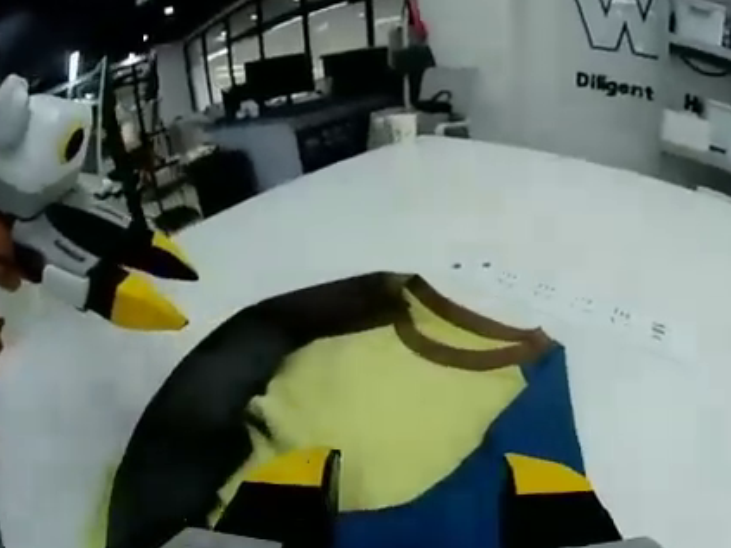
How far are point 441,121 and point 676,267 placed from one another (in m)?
1.771

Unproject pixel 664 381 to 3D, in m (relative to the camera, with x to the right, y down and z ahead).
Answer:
(0.242, 0.087, 0.216)

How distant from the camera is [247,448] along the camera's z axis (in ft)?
0.752

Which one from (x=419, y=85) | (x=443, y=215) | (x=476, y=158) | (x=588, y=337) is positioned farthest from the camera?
(x=419, y=85)

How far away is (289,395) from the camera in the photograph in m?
0.272

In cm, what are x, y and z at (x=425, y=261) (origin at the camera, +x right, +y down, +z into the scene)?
(6.9, -1.4, 41.8)

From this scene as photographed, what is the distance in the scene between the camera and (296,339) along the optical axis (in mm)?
310

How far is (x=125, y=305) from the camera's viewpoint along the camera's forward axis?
0.177 m

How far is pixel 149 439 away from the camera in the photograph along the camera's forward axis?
20.7cm

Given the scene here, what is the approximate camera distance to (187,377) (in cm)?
23.8

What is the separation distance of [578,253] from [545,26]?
7.577 ft

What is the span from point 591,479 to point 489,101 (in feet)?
7.920

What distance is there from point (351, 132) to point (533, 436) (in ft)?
7.659

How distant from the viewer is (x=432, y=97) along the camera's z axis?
2.135 m

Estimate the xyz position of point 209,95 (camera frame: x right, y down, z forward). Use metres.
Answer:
(-2.812, -3.105, 5.488)

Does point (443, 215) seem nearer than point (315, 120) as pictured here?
Yes

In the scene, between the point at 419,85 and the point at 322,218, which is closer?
the point at 322,218

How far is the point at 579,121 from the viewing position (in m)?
1.963

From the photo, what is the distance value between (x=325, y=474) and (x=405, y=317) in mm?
238

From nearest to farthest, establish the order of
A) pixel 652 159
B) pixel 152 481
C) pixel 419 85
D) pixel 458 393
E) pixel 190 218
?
1. pixel 152 481
2. pixel 458 393
3. pixel 652 159
4. pixel 419 85
5. pixel 190 218

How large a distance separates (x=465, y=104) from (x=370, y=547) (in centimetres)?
220.2

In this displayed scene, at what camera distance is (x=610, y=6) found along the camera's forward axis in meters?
1.421

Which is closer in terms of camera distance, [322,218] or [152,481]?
[152,481]
